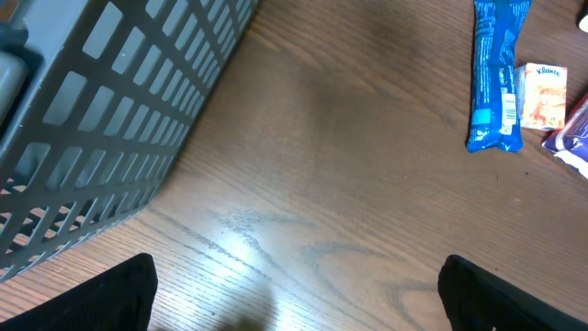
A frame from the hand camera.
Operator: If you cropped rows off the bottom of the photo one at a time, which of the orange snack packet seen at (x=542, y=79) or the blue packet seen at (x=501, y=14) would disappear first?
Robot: the orange snack packet
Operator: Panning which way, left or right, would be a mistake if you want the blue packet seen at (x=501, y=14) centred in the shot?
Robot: left
